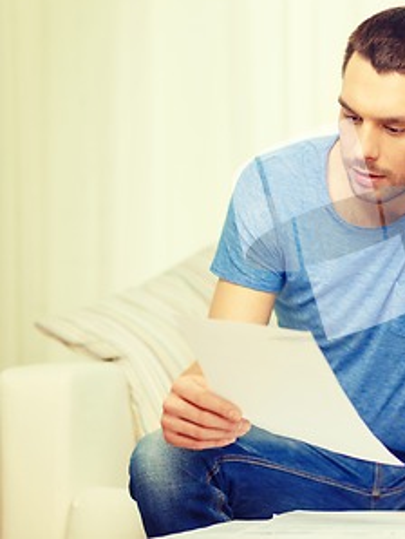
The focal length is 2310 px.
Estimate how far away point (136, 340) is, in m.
3.115
